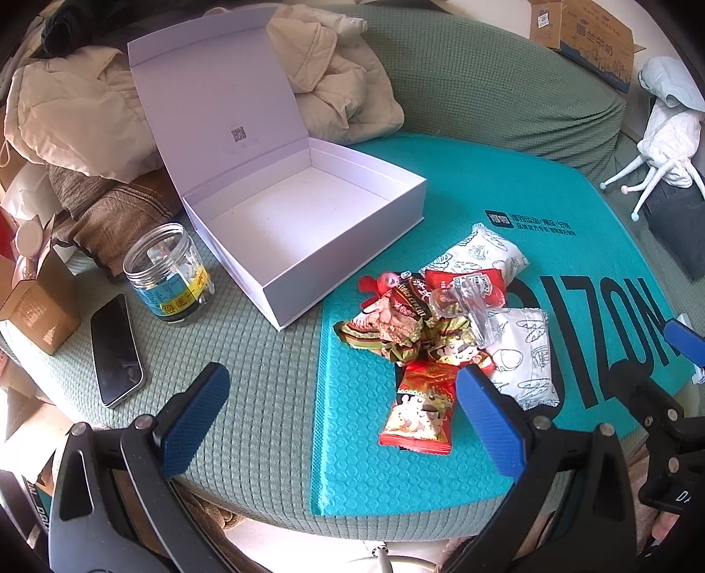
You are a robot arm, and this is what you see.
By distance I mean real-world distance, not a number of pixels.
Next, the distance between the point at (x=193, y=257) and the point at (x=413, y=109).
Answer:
22.6 inches
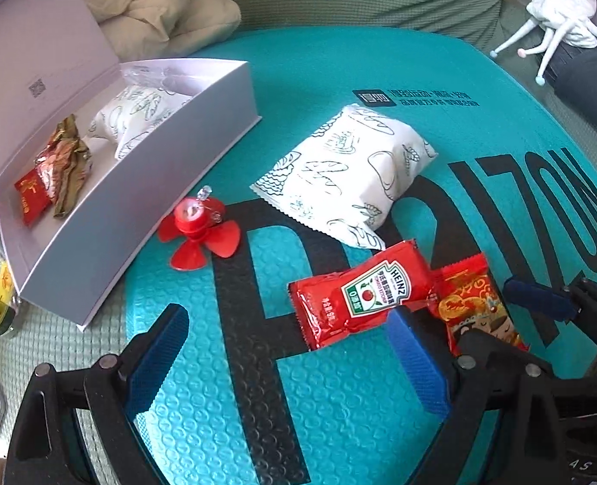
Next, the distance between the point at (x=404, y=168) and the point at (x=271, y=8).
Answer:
18.8 inches
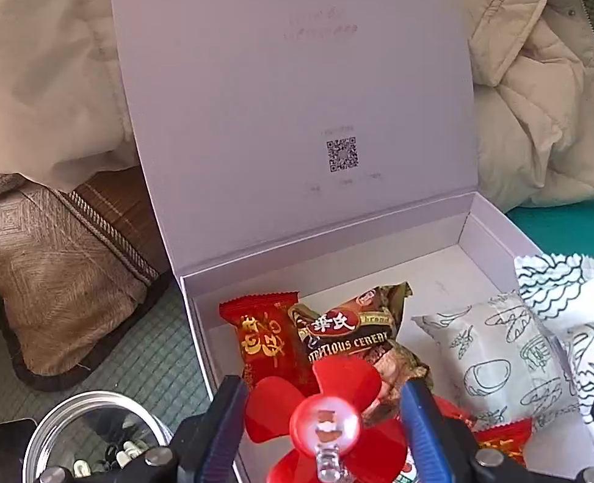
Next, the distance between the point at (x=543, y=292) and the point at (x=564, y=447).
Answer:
6.7 inches
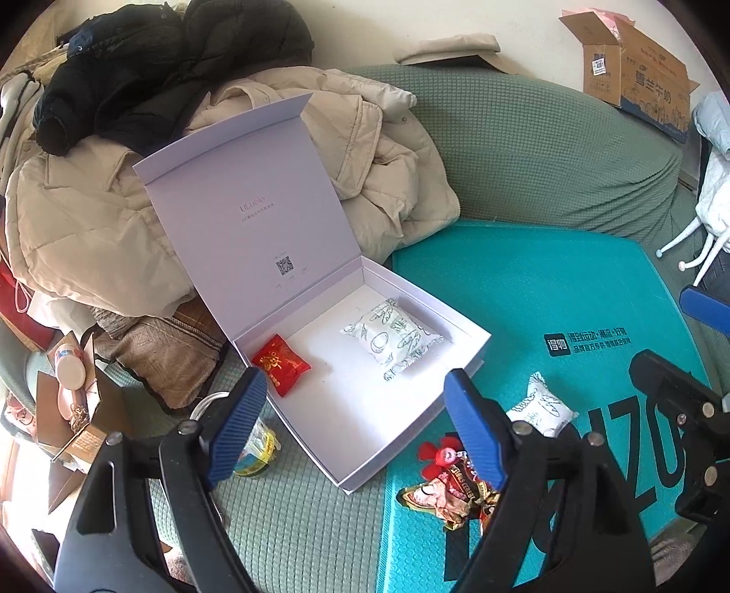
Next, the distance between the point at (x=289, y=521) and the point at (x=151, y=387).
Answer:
11.0 inches
